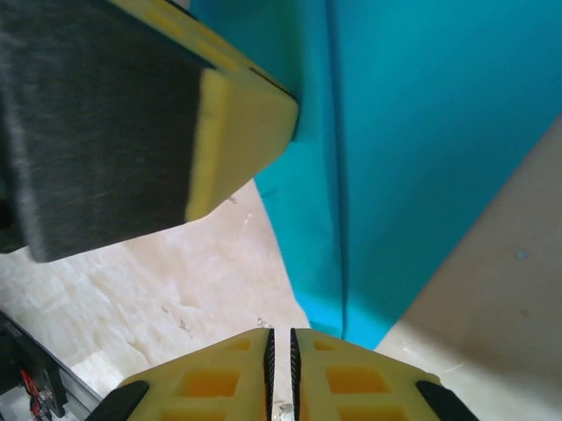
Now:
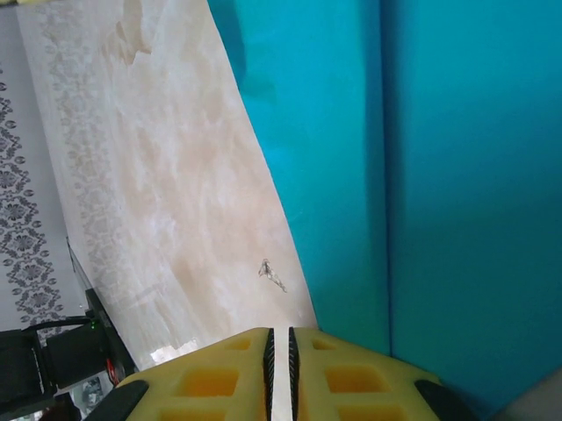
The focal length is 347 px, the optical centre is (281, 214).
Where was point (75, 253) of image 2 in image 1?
out of view
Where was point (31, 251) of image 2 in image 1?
out of view
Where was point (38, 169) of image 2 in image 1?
out of view
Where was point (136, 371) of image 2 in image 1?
[62, 372]
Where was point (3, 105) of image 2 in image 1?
out of view
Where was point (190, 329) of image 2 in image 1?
[135, 285]
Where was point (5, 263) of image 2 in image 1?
out of view
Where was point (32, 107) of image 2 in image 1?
out of view
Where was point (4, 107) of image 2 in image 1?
out of view
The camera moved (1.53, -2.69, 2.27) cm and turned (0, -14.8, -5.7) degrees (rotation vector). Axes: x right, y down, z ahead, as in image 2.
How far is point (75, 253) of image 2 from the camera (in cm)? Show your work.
In image 1: out of view, so can't triangulate
Depth ≈ 59.8 cm
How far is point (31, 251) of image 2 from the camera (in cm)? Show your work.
In image 1: out of view, so can't triangulate
Depth ≈ 63.0 cm
